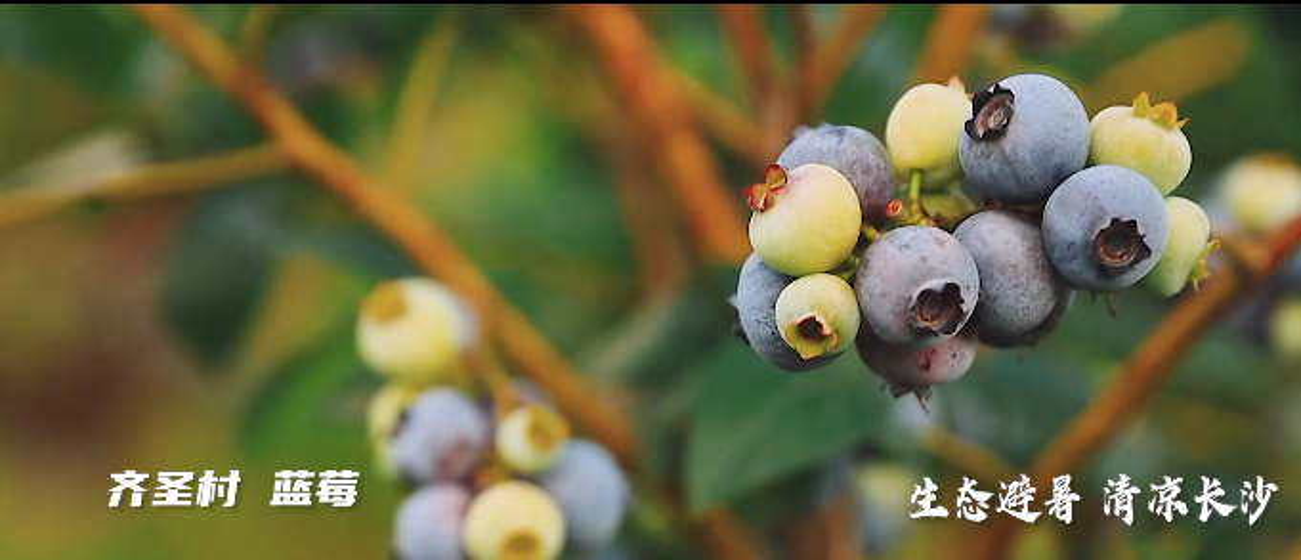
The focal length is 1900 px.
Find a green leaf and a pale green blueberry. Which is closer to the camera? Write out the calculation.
Green leaf: pixel (772, 421), depth ≈ 27.0 cm
Pale green blueberry: pixel (803, 218), depth ≈ 18.2 cm
Comparison: 18.2 < 27.0
Answer: pale green blueberry
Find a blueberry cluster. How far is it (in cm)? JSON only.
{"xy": [952, 251], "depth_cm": 18.4}
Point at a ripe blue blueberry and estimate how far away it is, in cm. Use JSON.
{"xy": [1024, 138], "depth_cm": 18.7}
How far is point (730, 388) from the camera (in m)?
0.270
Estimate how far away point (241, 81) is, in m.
0.300
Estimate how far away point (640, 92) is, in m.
0.317
